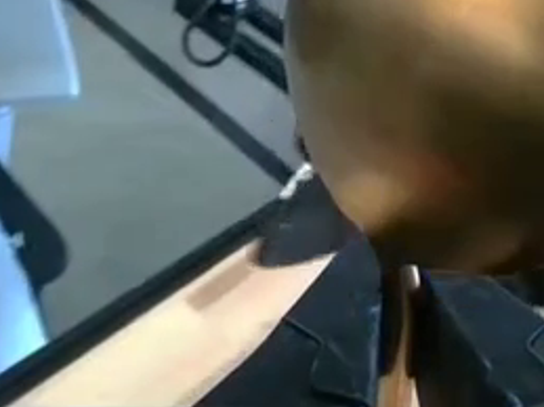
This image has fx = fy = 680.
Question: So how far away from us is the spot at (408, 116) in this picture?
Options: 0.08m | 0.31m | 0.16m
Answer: 0.08m

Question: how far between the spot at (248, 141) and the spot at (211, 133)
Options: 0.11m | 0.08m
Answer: 0.11m

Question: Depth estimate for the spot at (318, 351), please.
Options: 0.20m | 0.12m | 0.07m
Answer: 0.07m

